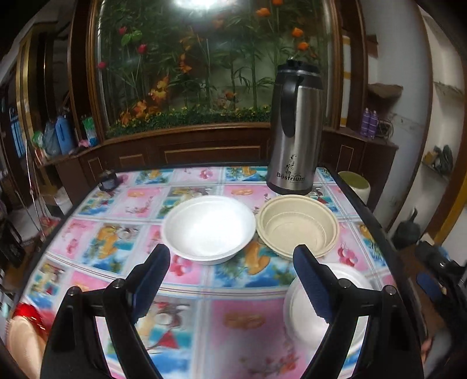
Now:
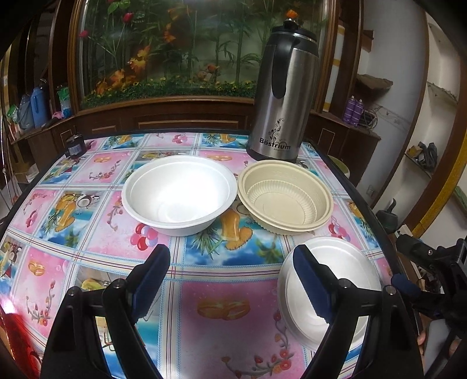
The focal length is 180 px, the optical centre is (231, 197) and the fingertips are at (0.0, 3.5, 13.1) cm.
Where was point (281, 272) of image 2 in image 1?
[288, 290]
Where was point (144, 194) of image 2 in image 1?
[179, 231]
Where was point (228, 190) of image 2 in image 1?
[249, 226]
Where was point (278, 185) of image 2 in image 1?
[292, 216]
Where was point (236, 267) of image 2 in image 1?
[256, 288]
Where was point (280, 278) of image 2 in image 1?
[287, 295]
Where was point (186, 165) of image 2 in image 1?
[213, 204]
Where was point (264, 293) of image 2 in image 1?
[277, 309]
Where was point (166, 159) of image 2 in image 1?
[196, 199]
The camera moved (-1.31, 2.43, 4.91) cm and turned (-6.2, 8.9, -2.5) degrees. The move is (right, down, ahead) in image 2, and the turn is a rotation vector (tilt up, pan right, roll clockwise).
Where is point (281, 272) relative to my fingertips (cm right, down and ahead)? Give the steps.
Match in image 1: (288, 290)
Lens distortion: too large to triangulate
Depth by eye ≈ 14.5 cm
Right of the camera ≈ 4.4 cm
Down from the camera ≈ 6.6 cm
Offset = (right, down, depth) − fingertips = (4.4, 6.6, 14.5) − (0.0, 3.5, 13.1) = (4.4, 3.1, 1.4) cm
Between the fingers? no
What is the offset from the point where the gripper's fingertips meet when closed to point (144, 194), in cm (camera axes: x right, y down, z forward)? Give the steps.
Match in image 1: (179, 231)
Lens distortion: too large to triangulate
Depth by eye ≈ 22.8 cm
Right of the camera ≈ -12.0 cm
Down from the camera ≈ -0.5 cm
Offset = (right, down, depth) − fingertips = (-12.0, -0.5, 22.8) − (0.0, 3.5, 13.1) = (-12.0, -4.0, 9.7) cm
Between the fingers? no
